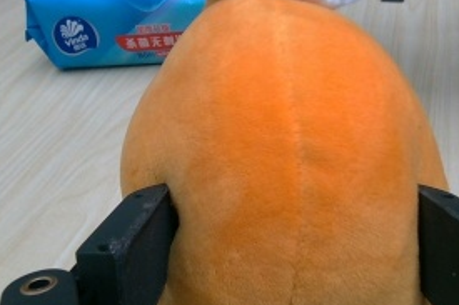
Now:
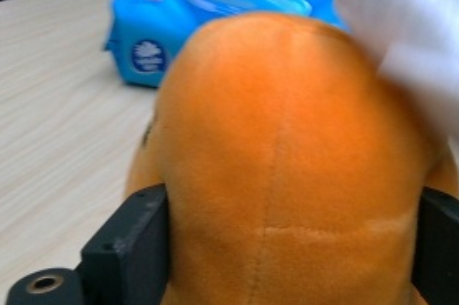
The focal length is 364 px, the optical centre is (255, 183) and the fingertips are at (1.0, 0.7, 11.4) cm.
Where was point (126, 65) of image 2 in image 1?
[54, 51]
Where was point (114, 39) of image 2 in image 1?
[34, 24]
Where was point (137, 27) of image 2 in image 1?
[54, 6]
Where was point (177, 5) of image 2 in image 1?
out of view
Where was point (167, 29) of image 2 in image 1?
[86, 1]
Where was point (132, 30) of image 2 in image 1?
[50, 11]
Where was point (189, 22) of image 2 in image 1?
out of view
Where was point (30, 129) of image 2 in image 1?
out of view
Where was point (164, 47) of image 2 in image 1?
[87, 22]
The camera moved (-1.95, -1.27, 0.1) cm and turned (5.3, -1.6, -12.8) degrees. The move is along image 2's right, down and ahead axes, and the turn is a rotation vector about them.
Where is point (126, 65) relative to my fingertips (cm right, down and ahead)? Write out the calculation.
Same point in image 1: (54, 51)
Lens distortion: small
Without the rotation = (54, 51) rotated by (-5.3, 1.6, 12.8) degrees = (102, 51)
Parallax in x = 102 - 126 = -24 px
Pixels from centre = 102 - 255 = -153 px
Depth = (focal length * move right - pixels from centre * move ahead) / parallax = (364 * (-1.95) - (-153) * 0.1) / (-24) = (-709.8 - (-15.3)) / (-24) = -694.5 / (-24) = 28.9 cm
Right of the camera: about -10.4 cm
Down from the camera: about -9.5 cm
From the fingertips = (right, down, depth) - fingertips = (-10.4, -9.5, 28.9) - (1.0, 0.7, 11.4) = (-11.4, -10.2, 17.5) cm
Would closing now pinch that exact spot? no
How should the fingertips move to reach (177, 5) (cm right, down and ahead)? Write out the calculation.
Same point in image 1: out of view, so can't triangulate
Depth by eye: about 27.8 cm
Right of the camera = (x - centre x) * depth / focal length = (177 - 255) * 27.8 / 364 = -6.0 cm
Down from the camera = (y - centre y) * depth / focal length = (5 - 183) * 27.8 / 364 = -13.6 cm
From the fingertips = (right, down, depth) - fingertips = (-6.0, -13.6, 27.8) - (1.0, 0.7, 11.4) = (-7.0, -14.3, 16.4) cm
Would closing now pinch that exact spot? no
